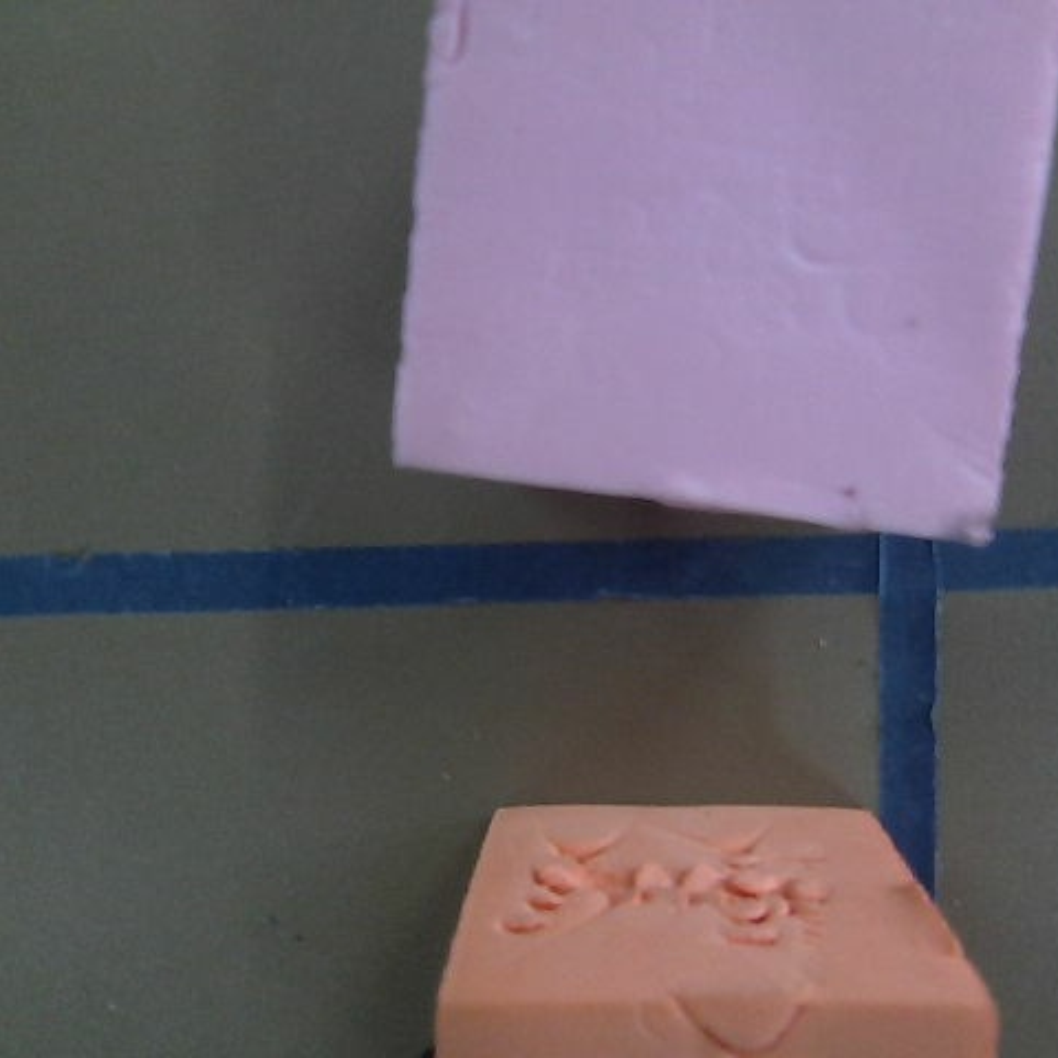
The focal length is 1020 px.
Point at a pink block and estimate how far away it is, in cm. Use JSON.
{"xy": [728, 232], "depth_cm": 10.1}
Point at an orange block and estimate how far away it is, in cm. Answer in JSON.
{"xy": [624, 931], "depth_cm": 12.4}
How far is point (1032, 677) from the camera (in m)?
0.17
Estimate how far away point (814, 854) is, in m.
0.15
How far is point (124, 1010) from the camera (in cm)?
16.8
